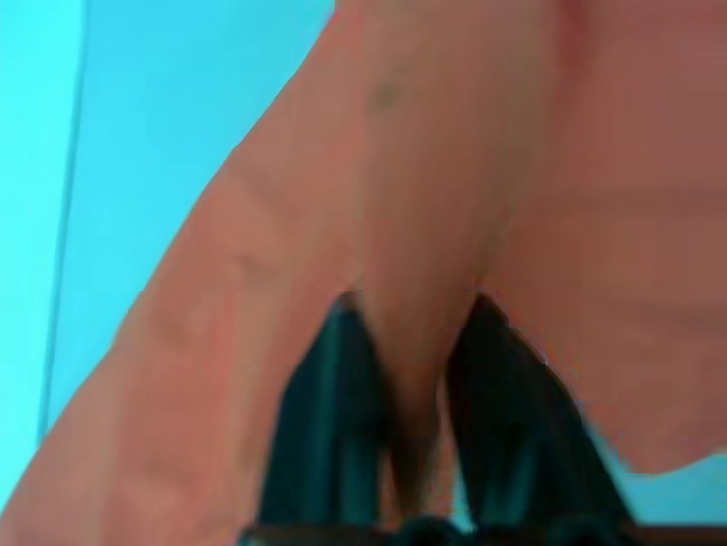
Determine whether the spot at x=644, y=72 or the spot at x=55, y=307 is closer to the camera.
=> the spot at x=644, y=72
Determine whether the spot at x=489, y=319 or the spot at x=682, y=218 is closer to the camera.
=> the spot at x=489, y=319
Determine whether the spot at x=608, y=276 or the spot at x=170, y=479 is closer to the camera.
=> the spot at x=608, y=276
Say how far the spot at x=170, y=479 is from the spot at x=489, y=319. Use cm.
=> 18.1 cm
